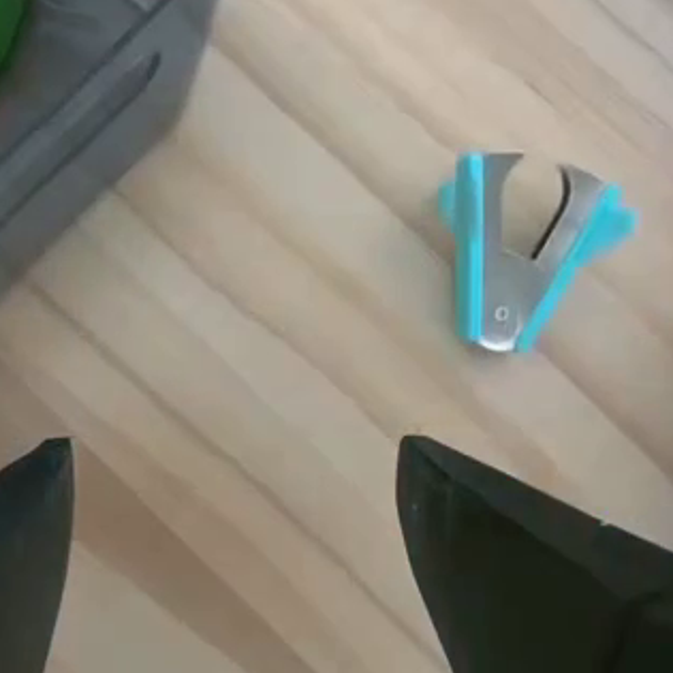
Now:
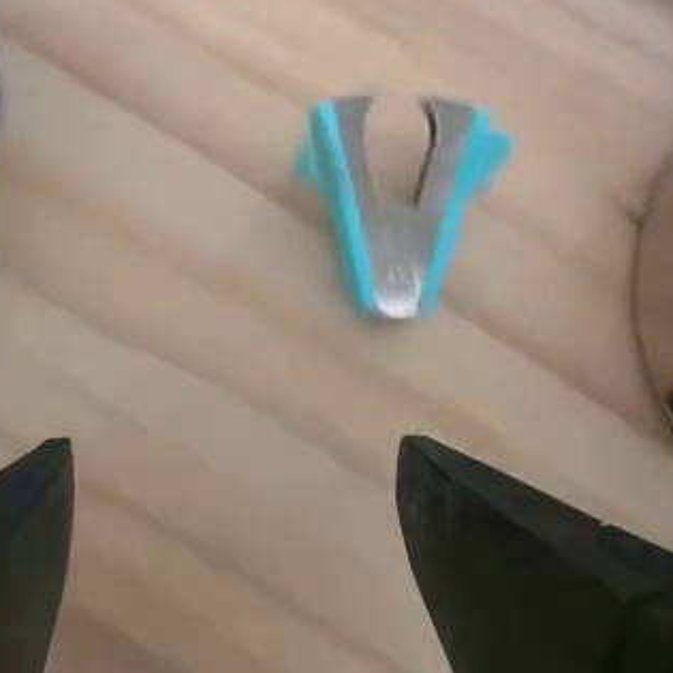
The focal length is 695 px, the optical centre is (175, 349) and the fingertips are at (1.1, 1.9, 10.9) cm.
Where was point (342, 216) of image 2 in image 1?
[467, 254]
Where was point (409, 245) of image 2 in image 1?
[520, 291]
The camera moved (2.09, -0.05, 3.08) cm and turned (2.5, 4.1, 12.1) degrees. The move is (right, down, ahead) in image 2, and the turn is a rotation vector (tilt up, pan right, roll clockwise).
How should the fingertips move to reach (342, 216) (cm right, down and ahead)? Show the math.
In image 1: (467, 254)
Lens distortion: small
With the camera's turn undone = (467, 254) rotated by (-2.5, -4.1, -12.1) degrees = (387, 235)
Shift in x = 387 - 342 = 45 px
Pixels from centre = 387 - 175 = 212 px
Depth = (focal length * move right - pixels from centre * move ahead) / shift = (695 * 2.09 - 212 * 3.08) / 45 = (1452.55 - 652.96) / 45 = 799.59 / 45 = 17.8 cm
Right of the camera = (x - centre x) * depth / focal length = (342 - 175) * 17.8 / 695 = 4.3 cm
Down from the camera = (y - centre y) * depth / focal length = (216 - 349) * 17.8 / 695 = -3.4 cm
Offset = (right, down, depth) - fingertips = (4.3, -3.4, 17.8) - (1.1, 1.9, 10.9) = (3.2, -5.3, 6.9) cm
Between the fingers? no
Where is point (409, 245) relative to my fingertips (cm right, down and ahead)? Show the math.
In image 1: (520, 291)
Lens distortion: small
With the camera's turn undone = (520, 291) rotated by (-2.5, -4.1, -12.1) degrees = (443, 259)
Shift in x = 443 - 409 = 34 px
Pixels from centre = 443 - 175 = 268 px
Depth = (focal length * move right - pixels from centre * move ahead) / shift = (695 * 2.09 - 268 * 3.08) / 34 = (1452.55 - 825.44) / 34 = 627.11 / 34 = 18.4 cm
Right of the camera = (x - centre x) * depth / focal length = (409 - 175) * 18.4 / 695 = 6.2 cm
Down from the camera = (y - centre y) * depth / focal length = (245 - 349) * 18.4 / 695 = -2.8 cm
Offset = (right, down, depth) - fingertips = (6.2, -2.8, 18.4) - (1.1, 1.9, 10.9) = (5.1, -4.7, 7.5) cm
Between the fingers? no
